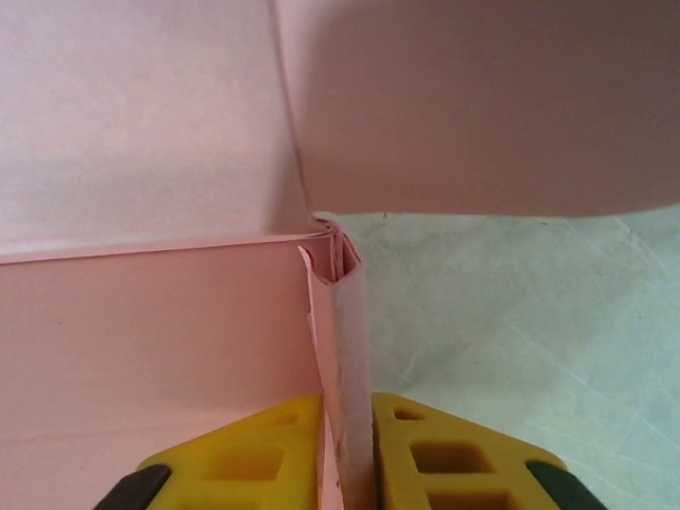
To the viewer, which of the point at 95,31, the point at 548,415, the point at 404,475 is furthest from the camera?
the point at 548,415

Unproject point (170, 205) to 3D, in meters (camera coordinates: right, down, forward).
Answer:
(-0.037, -0.011, 0.097)

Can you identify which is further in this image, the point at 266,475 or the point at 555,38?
the point at 555,38

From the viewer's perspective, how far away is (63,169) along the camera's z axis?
0.095 meters

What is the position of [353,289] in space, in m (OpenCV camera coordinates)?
(0.002, 0.005, 0.062)

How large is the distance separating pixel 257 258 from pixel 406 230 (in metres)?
0.034

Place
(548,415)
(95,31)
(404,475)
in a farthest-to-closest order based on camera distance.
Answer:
(548,415), (95,31), (404,475)

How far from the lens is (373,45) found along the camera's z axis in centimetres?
9.3

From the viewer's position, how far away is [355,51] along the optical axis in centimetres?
9.3

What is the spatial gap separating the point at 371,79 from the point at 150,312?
0.235ft

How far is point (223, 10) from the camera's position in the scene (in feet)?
0.297

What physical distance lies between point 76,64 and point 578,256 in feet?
0.391

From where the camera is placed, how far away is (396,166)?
0.321 ft

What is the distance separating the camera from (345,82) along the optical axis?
0.094 m

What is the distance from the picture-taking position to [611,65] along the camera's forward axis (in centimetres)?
9.6

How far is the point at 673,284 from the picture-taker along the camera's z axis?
10.6cm

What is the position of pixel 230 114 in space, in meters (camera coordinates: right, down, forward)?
(-0.024, -0.030, 0.094)

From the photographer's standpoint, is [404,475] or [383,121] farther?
[383,121]

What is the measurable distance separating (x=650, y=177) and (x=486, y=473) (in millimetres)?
80

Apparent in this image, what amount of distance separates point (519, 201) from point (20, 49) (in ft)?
0.367

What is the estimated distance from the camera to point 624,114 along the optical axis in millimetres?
98

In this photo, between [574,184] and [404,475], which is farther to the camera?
[574,184]

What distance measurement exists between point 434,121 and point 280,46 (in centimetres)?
3.7
